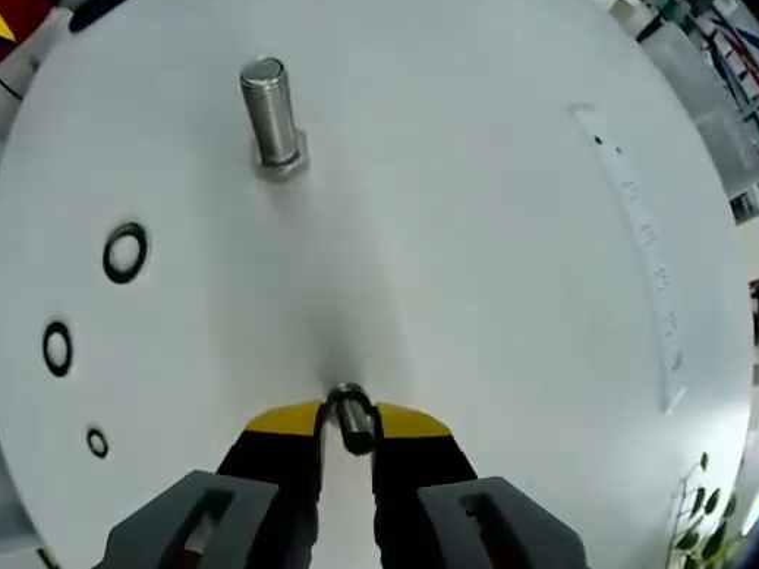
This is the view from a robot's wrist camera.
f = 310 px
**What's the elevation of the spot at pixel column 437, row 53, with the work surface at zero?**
It's 0 mm up.

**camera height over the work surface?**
It's 145 mm up.

